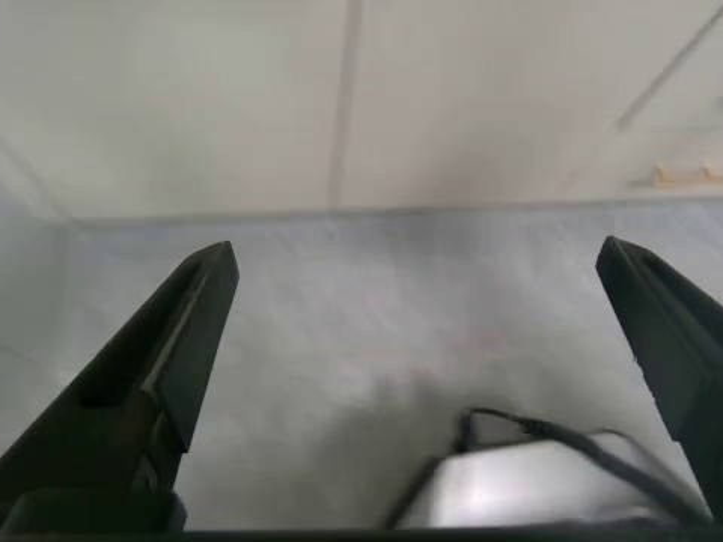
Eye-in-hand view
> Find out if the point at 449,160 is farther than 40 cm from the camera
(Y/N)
Y
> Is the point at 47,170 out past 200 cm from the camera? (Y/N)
N
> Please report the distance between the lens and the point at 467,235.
99.9 cm
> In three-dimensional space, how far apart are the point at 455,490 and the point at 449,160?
47.3 cm
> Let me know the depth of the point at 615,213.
106.2 cm
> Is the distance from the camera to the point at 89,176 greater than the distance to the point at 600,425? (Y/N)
N
